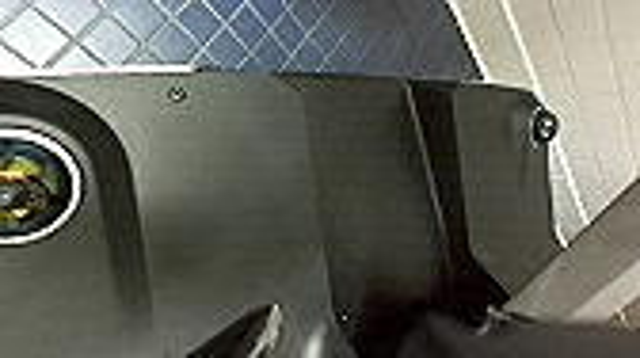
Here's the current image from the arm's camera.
Prompt: Compute the depth of the spot at (565, 199) in camera coordinates. (Unit: inches) Number only.
Response: 43.6

Prompt: I wonder if the spot at (344, 169) is further away from the camera than the spot at (100, 20).
Response: Nope.

Prompt: From the camera's point of view, is the spot at (363, 218) more than 9 in away?
Response: Yep.

Prompt: Of the two, the spot at (302, 291) and the spot at (302, 89), which one is farther back?
Response: spot at (302, 89)

